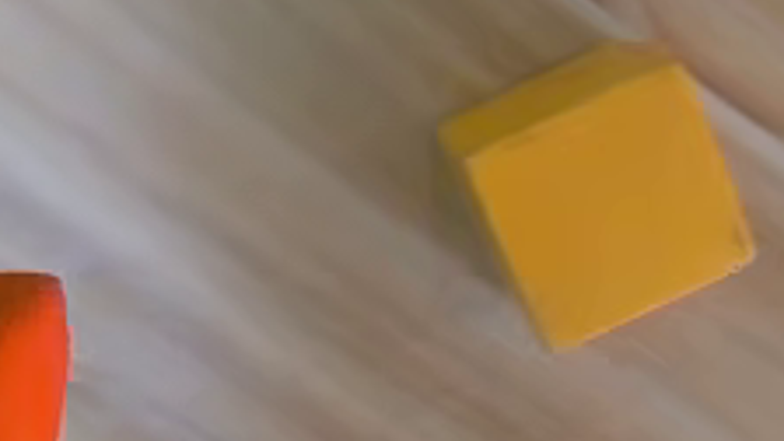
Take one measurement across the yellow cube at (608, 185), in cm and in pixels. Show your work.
Actual span ≈ 4.0 cm
Opposite edges: (495, 240), (713, 136)
Span in pixels = √((713 - 495)² + (240 - 136)²) = 242 px
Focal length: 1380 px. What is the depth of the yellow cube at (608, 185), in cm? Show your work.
Depth = focal length × actual span / span in pixels = 1380 × 4.0 / 242 = 22.8 cm
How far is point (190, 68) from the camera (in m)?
0.259
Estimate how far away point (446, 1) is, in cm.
26.0
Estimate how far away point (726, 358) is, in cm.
28.1
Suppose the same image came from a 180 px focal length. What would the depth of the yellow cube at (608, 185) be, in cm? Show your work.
Depth = focal length × actual span / span in pixels = 180 × 4.0 / 242 = 3.0 cm
